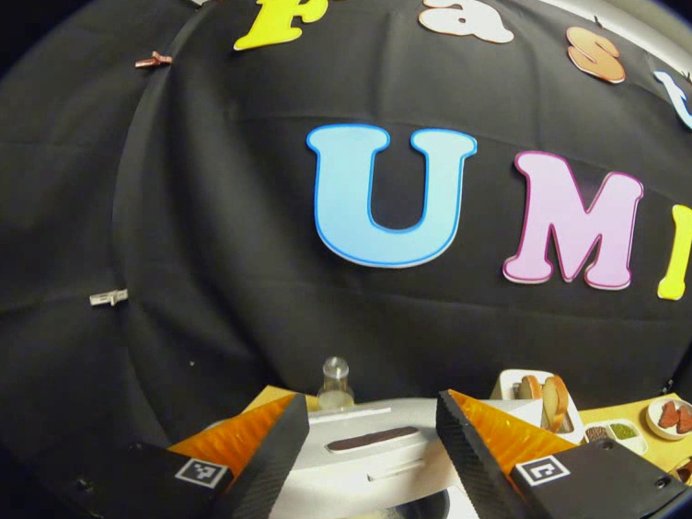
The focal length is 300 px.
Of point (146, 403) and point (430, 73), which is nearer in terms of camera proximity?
point (430, 73)

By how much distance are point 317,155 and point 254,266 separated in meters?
0.286

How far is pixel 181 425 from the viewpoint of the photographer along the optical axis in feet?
2.223

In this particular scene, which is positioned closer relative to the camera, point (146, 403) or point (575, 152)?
point (575, 152)

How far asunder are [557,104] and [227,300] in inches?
35.13

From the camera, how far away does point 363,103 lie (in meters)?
0.515

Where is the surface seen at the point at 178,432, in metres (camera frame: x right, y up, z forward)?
(-0.551, -0.611, 0.669)

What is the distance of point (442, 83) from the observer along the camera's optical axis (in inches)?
18.94

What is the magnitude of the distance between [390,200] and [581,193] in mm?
411

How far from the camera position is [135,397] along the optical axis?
0.601 m

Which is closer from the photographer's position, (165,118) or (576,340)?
(576,340)

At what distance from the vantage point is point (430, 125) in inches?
19.76

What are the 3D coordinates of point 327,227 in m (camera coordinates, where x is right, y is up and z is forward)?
(-0.037, 0.069, 0.563)

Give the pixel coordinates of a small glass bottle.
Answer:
(334,382)

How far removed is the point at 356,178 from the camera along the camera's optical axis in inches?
21.34

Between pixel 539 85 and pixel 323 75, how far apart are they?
18.73 inches

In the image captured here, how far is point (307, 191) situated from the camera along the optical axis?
56.1 centimetres

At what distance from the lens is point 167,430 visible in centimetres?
65.8
